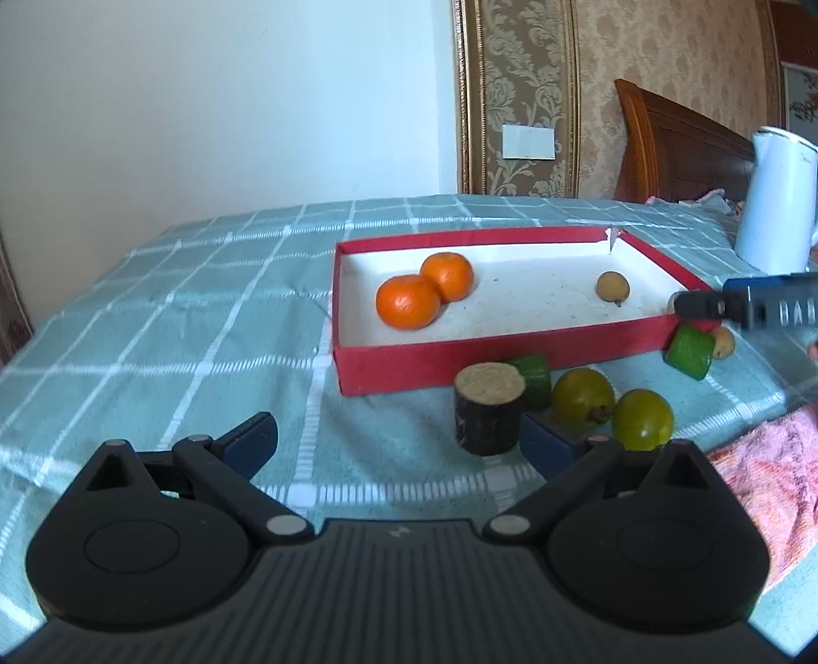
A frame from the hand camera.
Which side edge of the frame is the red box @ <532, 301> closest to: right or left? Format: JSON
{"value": "right"}
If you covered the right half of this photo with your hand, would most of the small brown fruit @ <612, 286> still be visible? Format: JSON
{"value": "no"}
